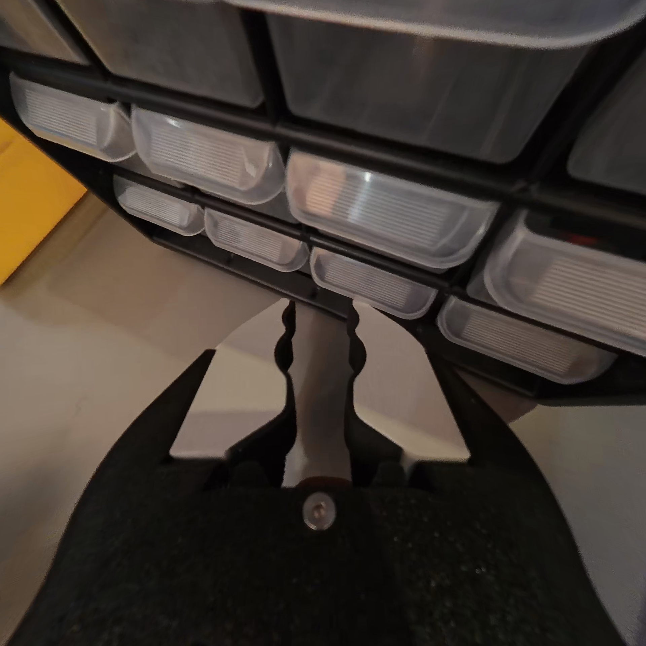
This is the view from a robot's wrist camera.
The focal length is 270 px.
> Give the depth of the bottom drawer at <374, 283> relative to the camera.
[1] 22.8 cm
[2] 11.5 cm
2
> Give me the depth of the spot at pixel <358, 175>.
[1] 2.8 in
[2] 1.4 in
1
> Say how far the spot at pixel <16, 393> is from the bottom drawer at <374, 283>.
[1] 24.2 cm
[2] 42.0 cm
1
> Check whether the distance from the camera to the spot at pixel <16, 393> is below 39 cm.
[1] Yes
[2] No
1
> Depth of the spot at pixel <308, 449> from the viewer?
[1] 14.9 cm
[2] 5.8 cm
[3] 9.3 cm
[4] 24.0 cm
1
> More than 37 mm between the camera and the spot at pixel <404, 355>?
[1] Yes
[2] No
1
